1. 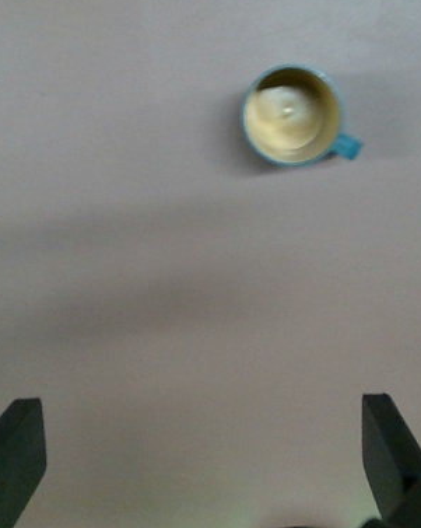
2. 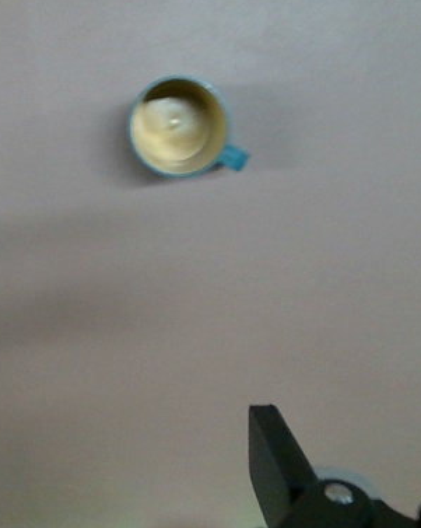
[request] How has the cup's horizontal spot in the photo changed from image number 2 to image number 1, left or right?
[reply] right
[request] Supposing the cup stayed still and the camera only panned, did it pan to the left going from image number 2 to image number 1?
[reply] yes
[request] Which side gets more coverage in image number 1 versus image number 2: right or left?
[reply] left
